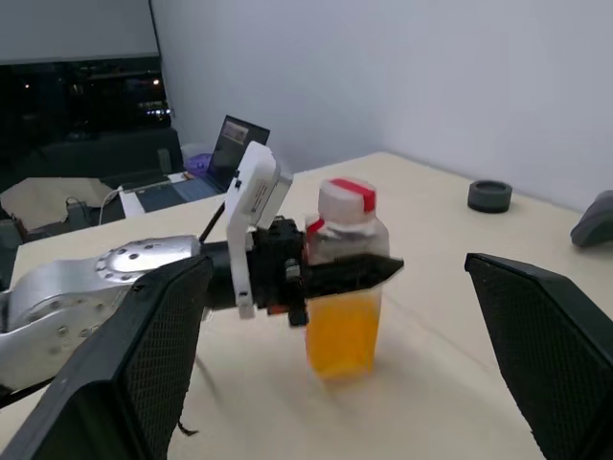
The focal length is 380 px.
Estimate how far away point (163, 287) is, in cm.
7.5
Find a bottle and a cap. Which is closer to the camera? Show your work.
Bottle: pixel (344, 335), depth ≈ 30.1 cm
Cap: pixel (345, 198), depth ≈ 24.1 cm
Compare the depths: 24.1 < 30.1
Closer to the camera: cap
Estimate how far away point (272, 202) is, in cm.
22.3
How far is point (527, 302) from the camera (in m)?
0.076
